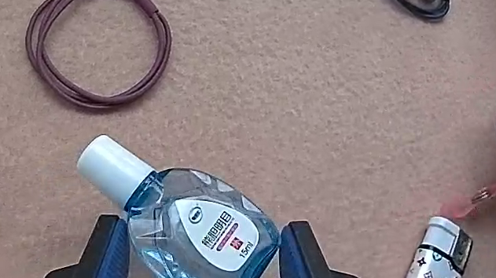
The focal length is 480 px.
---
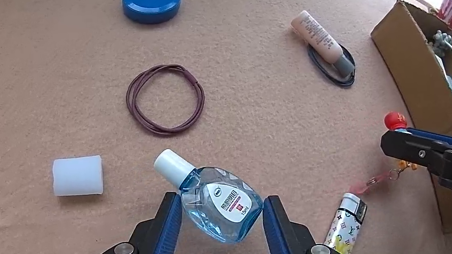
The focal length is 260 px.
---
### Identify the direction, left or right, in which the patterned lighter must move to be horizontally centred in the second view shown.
Left.

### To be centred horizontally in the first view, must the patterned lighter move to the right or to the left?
Left.

